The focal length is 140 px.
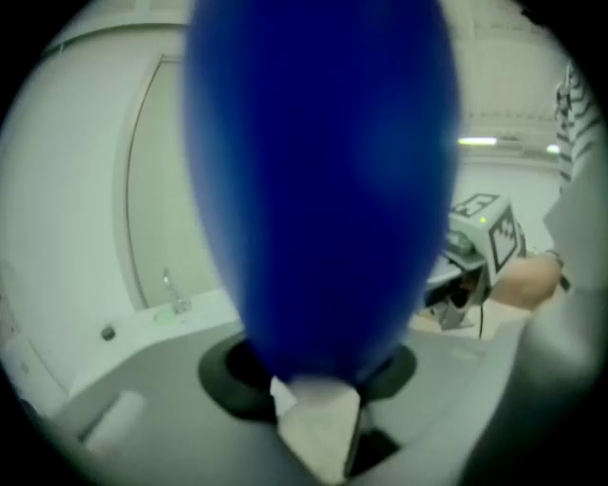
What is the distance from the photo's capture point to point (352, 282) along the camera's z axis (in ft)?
0.153

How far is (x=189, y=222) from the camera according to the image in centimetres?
72.5

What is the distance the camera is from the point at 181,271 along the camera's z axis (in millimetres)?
703

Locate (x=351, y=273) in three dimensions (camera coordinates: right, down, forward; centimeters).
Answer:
(1.6, 1.1, 4.6)

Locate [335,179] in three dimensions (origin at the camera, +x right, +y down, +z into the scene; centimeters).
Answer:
(0.9, -1.8, 3.9)

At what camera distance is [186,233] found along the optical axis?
71.7 cm

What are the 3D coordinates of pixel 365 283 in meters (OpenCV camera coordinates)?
(0.021, 0.014, 0.047)

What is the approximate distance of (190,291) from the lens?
74.2cm

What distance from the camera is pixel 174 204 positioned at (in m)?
0.652

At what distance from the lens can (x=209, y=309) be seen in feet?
2.078

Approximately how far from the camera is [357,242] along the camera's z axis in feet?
0.143

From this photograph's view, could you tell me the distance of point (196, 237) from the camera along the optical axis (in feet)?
2.489
